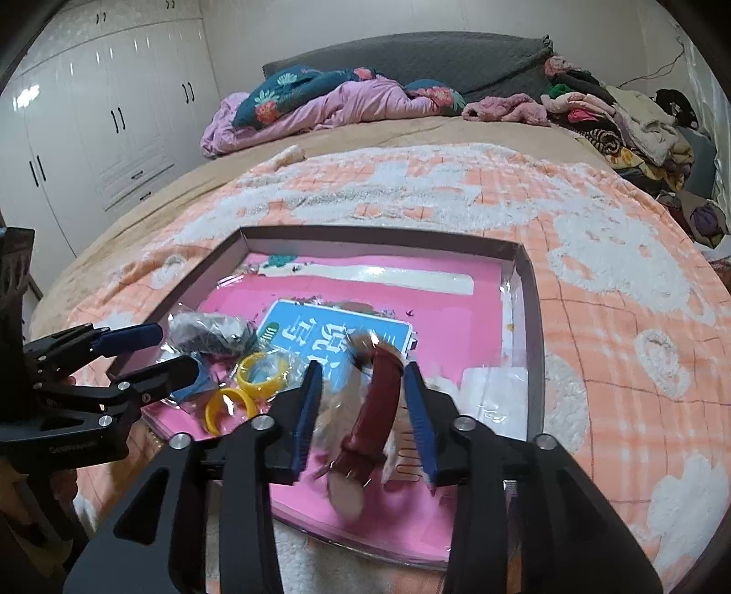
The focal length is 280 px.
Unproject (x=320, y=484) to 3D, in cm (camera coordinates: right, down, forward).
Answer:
(-2.4, 10.3, 13.1)

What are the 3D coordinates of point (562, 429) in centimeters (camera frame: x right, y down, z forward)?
(11.8, 7.6, 12.1)

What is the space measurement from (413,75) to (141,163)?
2164mm

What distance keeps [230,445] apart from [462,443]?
0.063 meters

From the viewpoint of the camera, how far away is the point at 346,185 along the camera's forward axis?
17.93 inches

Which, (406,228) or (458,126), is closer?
(406,228)

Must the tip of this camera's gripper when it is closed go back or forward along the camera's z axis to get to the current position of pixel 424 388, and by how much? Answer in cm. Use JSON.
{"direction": "back", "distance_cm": 3.6}

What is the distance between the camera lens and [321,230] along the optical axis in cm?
27.4

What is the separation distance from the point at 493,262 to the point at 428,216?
131mm

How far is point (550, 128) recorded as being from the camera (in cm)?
87.3

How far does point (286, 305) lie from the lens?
0.777ft

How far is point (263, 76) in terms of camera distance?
1.788 metres

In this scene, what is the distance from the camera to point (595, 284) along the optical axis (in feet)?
0.654

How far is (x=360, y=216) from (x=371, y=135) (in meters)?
0.691

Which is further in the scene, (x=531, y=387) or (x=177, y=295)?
(x=177, y=295)

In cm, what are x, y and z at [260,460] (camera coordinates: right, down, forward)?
(-2.6, 4.1, 5.9)

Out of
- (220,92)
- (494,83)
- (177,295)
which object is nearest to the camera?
(177,295)

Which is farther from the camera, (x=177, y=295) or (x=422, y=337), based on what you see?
(x=177, y=295)

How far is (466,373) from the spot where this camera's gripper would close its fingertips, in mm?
65

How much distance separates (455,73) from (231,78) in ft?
6.758

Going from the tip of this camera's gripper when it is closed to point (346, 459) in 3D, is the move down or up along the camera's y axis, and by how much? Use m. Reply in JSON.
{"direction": "down", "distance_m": 0.024}

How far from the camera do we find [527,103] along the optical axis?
919 mm

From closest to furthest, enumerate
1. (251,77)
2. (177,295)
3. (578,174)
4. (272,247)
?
(177,295), (272,247), (578,174), (251,77)

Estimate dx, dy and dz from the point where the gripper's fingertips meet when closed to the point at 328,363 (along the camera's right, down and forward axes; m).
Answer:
(-0.025, 0.006, 0.059)

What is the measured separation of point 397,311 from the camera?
0.217 metres

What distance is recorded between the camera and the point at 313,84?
1.142 metres

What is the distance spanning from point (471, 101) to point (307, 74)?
1.017 m
